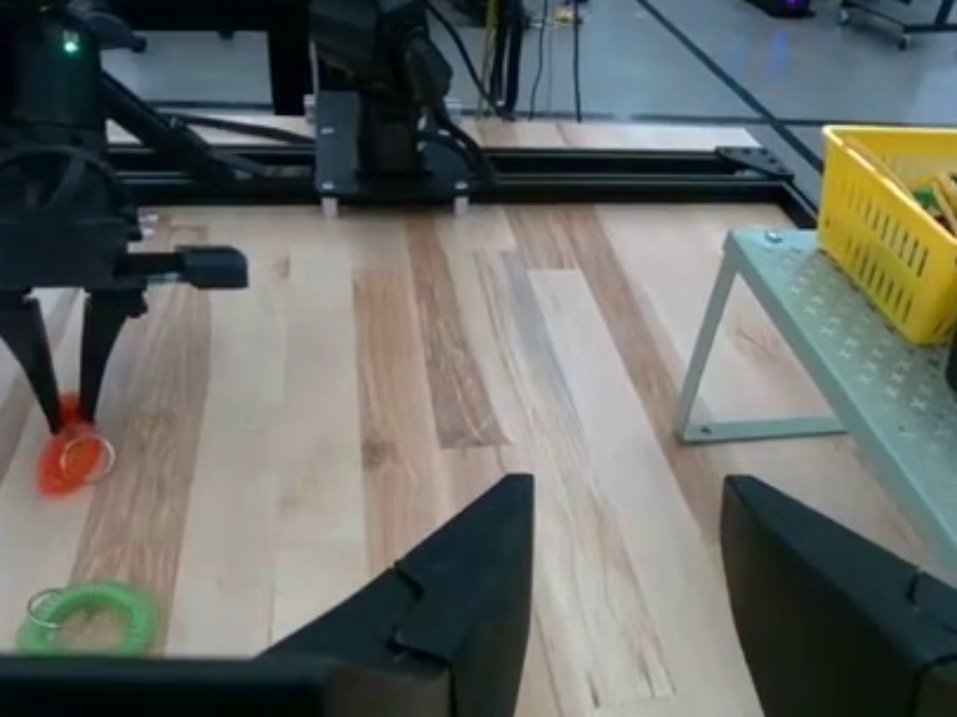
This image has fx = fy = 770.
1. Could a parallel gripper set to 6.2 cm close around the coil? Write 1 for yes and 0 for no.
1
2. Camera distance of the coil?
Approx. 39.9 cm.
